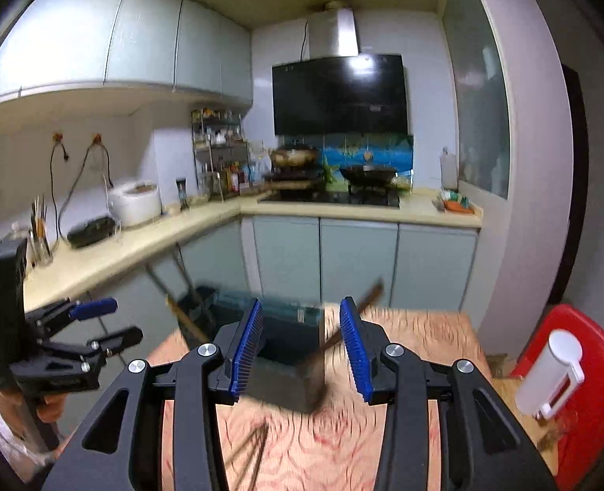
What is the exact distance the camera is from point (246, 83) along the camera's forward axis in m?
1.420

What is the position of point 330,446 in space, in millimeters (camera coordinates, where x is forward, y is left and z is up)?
(238, -38, -269)

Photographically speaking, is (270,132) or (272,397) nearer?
(272,397)

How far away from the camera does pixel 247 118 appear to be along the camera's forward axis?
1.600 m

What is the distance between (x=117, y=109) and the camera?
2.838 ft

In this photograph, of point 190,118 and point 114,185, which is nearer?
point 114,185

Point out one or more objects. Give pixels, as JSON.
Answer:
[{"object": "white jug", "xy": [551, 373]}, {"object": "red stool", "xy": [594, 389]}]

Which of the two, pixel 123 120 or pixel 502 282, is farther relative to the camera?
pixel 123 120

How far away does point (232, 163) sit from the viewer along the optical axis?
1.537 m

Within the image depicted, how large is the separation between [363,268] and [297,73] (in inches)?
49.27

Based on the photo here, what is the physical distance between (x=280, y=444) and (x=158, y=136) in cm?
141.2

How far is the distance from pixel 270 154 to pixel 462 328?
1230 millimetres

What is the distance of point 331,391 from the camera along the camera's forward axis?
333mm

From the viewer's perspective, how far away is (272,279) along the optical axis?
1337 mm

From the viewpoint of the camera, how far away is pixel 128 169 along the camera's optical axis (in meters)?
1.126

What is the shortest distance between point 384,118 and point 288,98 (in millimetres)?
614

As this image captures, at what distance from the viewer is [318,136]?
1.488 meters

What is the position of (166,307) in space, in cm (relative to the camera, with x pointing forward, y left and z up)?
(82.7, 53.4, -24.6)
